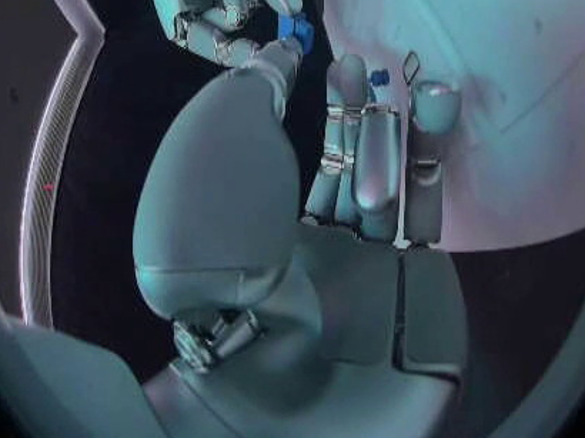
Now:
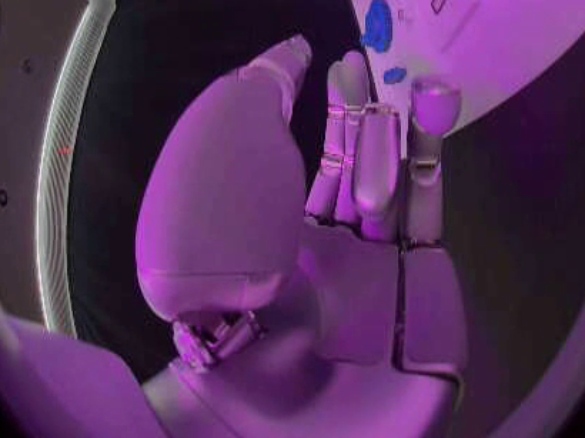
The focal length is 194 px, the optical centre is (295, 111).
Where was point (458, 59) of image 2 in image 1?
[448, 191]
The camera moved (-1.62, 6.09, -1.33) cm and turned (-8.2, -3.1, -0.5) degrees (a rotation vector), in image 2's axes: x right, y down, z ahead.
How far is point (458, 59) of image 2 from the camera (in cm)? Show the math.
In image 1: (448, 191)
Lens distortion: too large to triangulate
Depth ~ 11.3 cm
